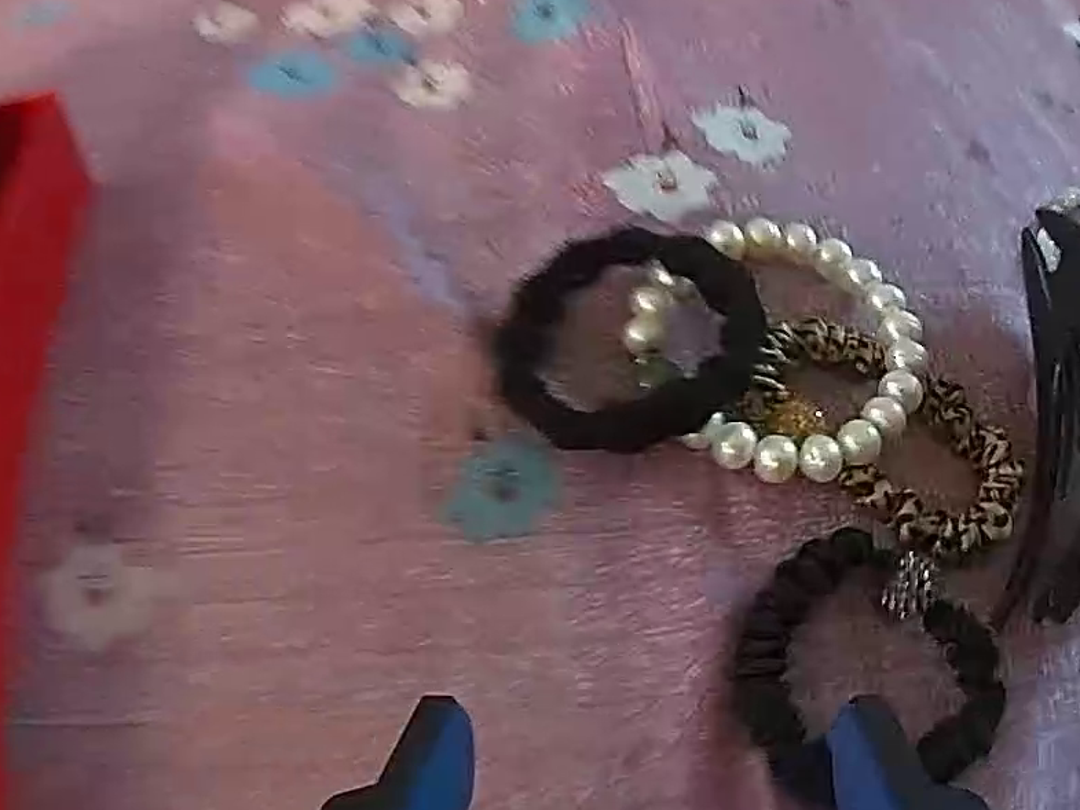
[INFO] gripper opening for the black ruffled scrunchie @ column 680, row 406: 5.8 cm
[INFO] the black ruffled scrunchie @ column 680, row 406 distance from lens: 16.7 cm
